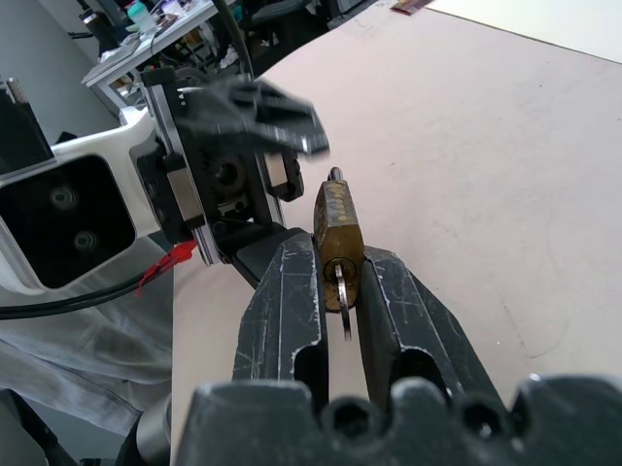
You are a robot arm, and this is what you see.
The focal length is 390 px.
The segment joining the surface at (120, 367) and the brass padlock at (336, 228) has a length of 61 centimetres.
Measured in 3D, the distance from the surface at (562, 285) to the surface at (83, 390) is 66 centimetres.
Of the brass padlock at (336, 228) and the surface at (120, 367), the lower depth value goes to the brass padlock at (336, 228).
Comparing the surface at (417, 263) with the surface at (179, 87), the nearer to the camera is the surface at (179, 87).
